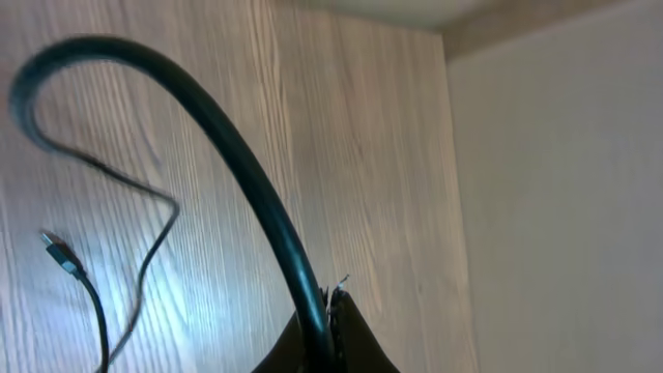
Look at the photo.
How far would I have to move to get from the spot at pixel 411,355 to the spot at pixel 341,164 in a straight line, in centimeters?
35.6

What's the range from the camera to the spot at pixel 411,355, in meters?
0.575

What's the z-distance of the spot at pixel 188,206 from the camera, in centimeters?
36.3

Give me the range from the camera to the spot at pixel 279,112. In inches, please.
17.0

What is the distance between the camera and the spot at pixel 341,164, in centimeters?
49.2

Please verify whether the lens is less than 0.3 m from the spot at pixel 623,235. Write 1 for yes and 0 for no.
0

